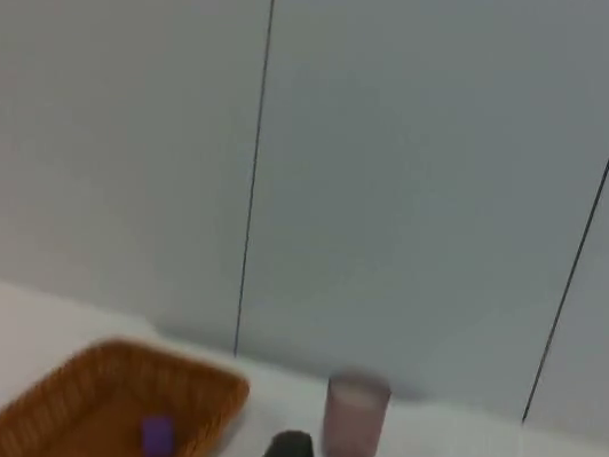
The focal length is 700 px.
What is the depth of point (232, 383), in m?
0.789
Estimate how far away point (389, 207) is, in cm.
83.8
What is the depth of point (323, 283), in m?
0.907
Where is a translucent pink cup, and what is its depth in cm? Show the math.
Location: (358, 396)
Opposite edges: (326, 414), (382, 425)
Apparent size = sqrt((382 - 326)^2 + (425 - 414)^2) = 57 px
Actual size: about 6.1 cm
Depth = focal length * actual size / apparent size = 700 * 6.1 / 57 = 74.9 cm
